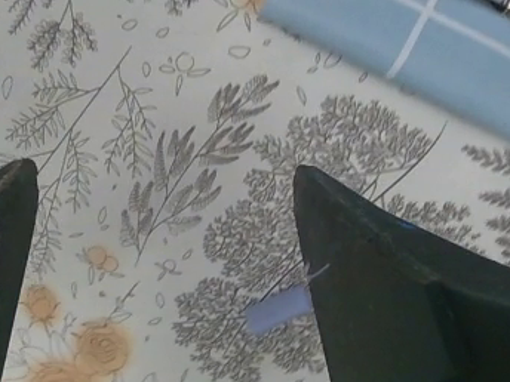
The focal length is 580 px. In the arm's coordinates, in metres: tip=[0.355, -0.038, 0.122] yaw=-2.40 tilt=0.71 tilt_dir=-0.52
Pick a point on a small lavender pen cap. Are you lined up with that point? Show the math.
Small lavender pen cap: at (277, 311)
Going straight down, the gripper lands at: (228, 98)
Gap right in the picture ~ 0.026 m
Gap up in the picture ~ -0.098 m
Picture right, in the arm's axes = (cos(yaw), sin(yaw)) = (cos(-2.40), sin(-2.40)) = (-0.737, -0.675)
Picture up, in the arm's axes = (-sin(yaw), cos(yaw)) = (0.675, -0.737)
Move = gap right * picture right + gap up * picture up = 0.026 * (-0.737, -0.675) + (-0.098) * (0.675, -0.737) = (-0.085, 0.055) m
Target = tip + move = (0.355, -0.038) + (-0.085, 0.055) = (0.270, 0.017) m
Distance to move = sqrt((-0.085)**2 + 0.055**2) = 0.101 m
Lined up (within 0.02 m)? 0.101 >= 0.02, so no
